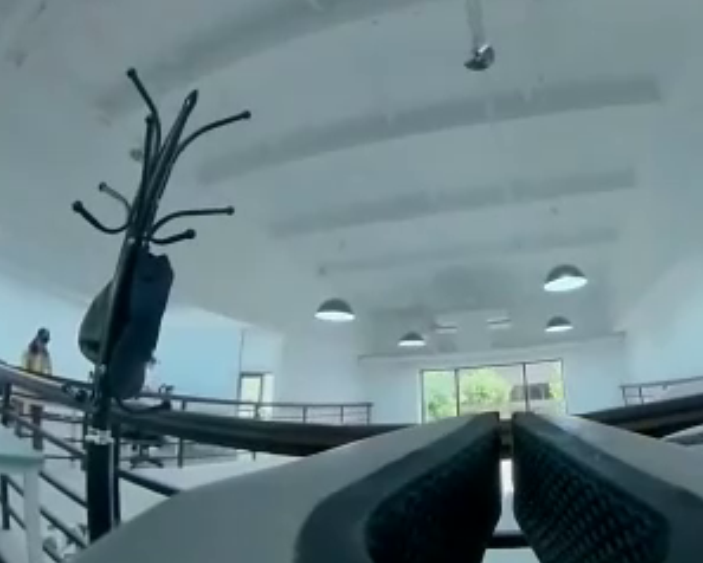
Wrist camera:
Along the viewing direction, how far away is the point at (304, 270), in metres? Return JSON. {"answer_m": 6.99}
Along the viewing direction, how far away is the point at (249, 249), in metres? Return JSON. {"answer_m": 6.16}
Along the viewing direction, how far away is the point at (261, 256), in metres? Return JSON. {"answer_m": 6.41}
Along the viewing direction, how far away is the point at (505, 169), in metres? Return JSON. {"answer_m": 4.04}
